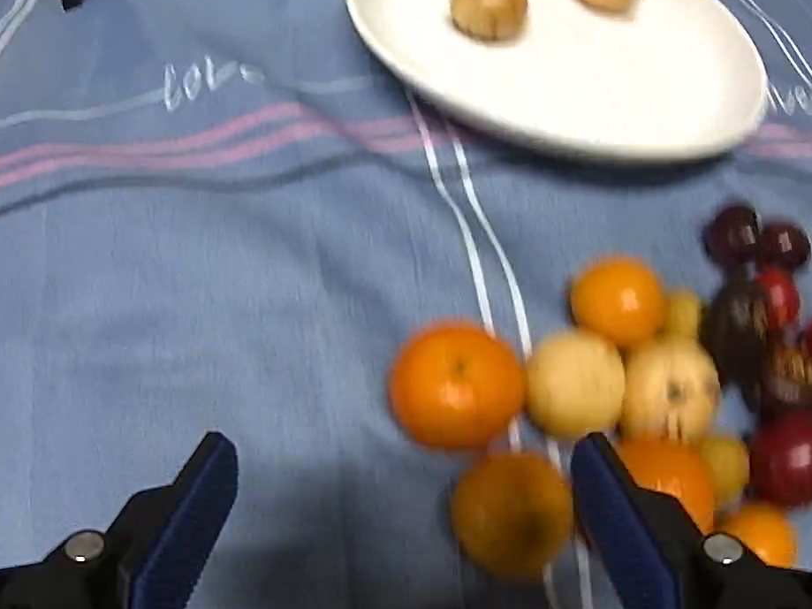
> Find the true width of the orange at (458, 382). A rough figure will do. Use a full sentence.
The real width of the orange at (458, 382) is roughly 0.04 metres.
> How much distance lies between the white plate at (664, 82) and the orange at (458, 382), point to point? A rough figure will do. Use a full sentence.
The 3D distance between the white plate at (664, 82) and the orange at (458, 382) comes to 0.24 metres.
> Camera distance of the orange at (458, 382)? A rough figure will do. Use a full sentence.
The orange at (458, 382) appears at a camera distance of 0.16 metres.
